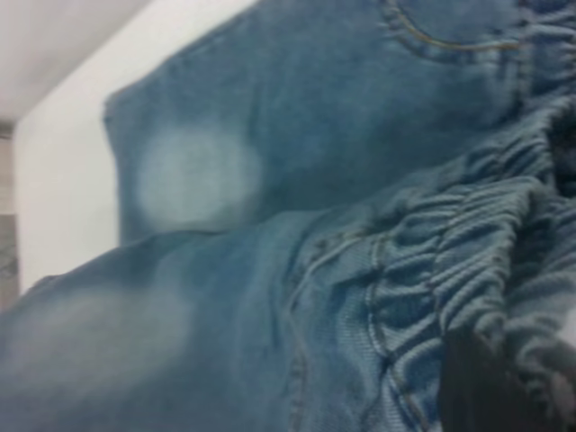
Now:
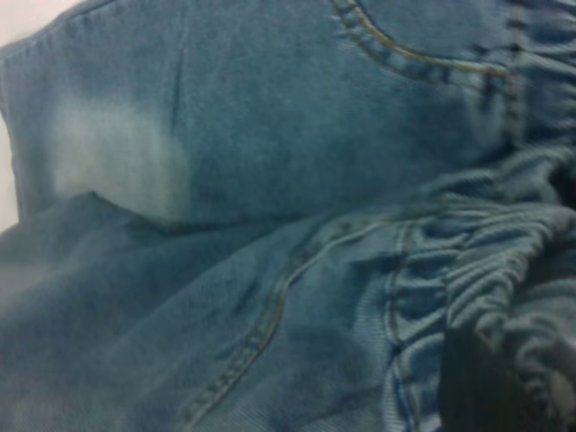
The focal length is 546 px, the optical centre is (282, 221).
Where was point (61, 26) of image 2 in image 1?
[165, 69]
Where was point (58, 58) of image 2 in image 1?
[161, 95]
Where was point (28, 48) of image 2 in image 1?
[137, 90]
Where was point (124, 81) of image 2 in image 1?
[214, 106]
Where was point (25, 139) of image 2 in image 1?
[129, 168]
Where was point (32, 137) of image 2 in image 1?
[135, 165]
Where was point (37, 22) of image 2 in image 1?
[145, 69]
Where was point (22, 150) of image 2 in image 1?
[125, 178]
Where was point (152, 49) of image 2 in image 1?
[238, 76]
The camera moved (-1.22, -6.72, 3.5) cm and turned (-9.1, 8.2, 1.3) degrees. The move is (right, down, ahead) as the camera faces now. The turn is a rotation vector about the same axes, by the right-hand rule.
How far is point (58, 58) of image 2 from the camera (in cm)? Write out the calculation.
Same point in image 1: (161, 95)
Lens distortion: small
Without the rotation = (161, 95) rotated by (9.1, -8.2, -1.3) degrees = (62, -5)
Parallax in y = -5 - 58 = -63 px
Pixels from centre = -5 - 221 = -226 px
Depth = (focal length × move down - pixels from centre × move ahead) / parallax = (546 × (-6.72) - (-226) × 3.5) / (-63) = (-3669.12 - (-791)) / (-63) = -2878.12 / (-63) = 45.7 cm
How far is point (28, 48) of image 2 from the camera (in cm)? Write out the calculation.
Same point in image 1: (137, 90)
Lens distortion: small
Without the rotation = (137, 90) rotated by (9.1, -8.2, -1.3) degrees = (34, -11)
Parallax in y = -11 - 48 = -59 px
Pixels from centre = -11 - 221 = -232 px
Depth = (focal length × move down - pixels from centre × move ahead) / parallax = (546 × (-6.72) - (-232) × 3.5) / (-59) = (-3669.12 - (-812)) / (-59) = -2857.12 / (-59) = 48.4 cm
